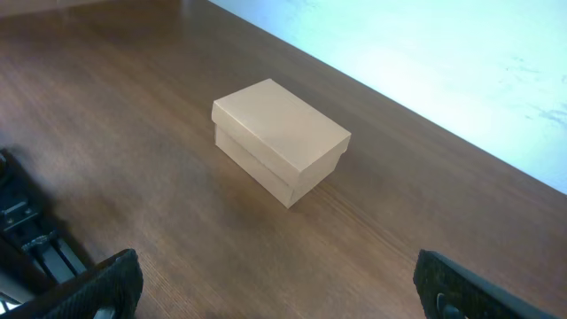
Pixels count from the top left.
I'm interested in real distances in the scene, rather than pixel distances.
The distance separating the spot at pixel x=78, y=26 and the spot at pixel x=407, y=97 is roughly 89.7 centimeters.
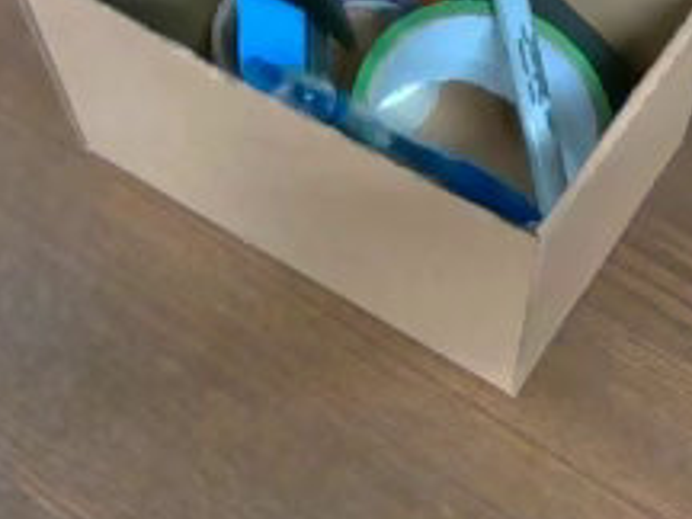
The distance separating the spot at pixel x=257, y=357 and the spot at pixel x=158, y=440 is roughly 4.1 centimeters.
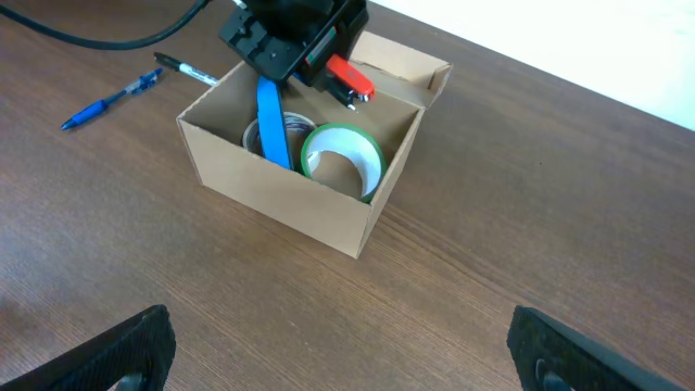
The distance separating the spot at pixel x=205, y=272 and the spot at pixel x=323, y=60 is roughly 22.6 centimeters.
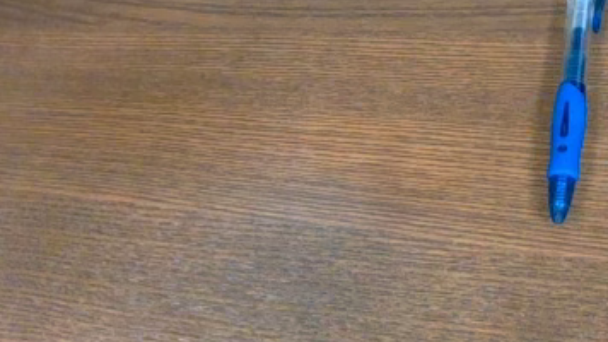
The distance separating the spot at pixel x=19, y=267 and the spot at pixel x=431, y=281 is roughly 17.3 centimeters.
